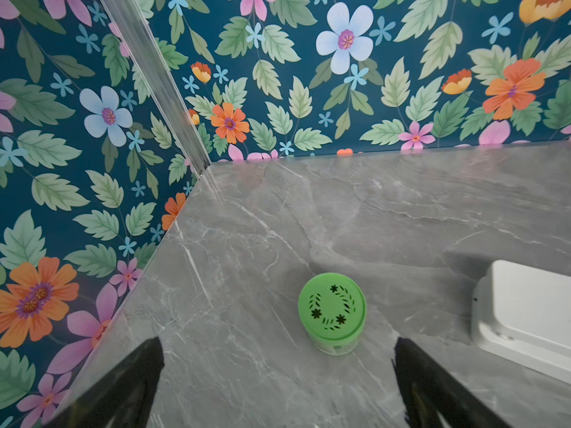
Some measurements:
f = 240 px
The range from the camera to the round green plastic jar at pixel x=333, y=314 is 23.7 cm.
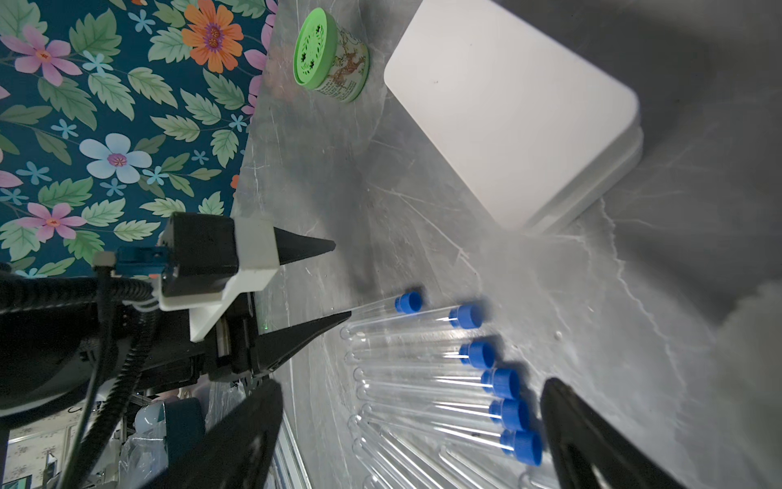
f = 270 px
The range from the camera to the tubes at pixel x=422, y=380 is 21.6 cm.
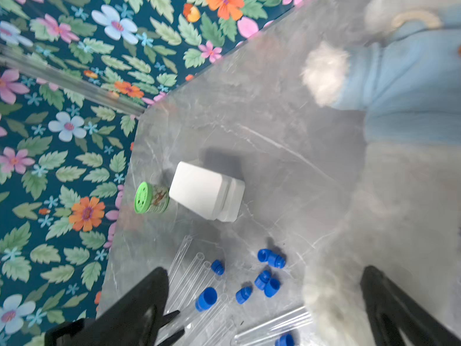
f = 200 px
The range from the camera to the white teddy bear at pixel x=425, y=100 is 13.8 cm.
